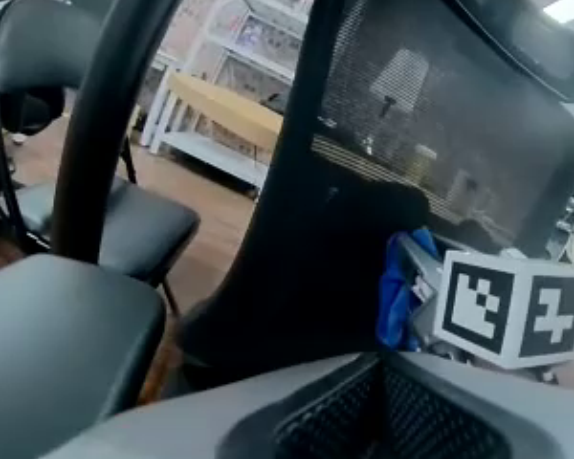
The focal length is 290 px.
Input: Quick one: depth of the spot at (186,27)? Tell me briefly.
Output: 253.1 centimeters, roughly.
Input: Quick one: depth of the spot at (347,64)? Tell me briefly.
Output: 27.0 centimeters, roughly.
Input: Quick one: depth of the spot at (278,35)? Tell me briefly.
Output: 242.1 centimeters, roughly.
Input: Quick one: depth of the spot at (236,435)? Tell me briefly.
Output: 6.5 centimeters, roughly.
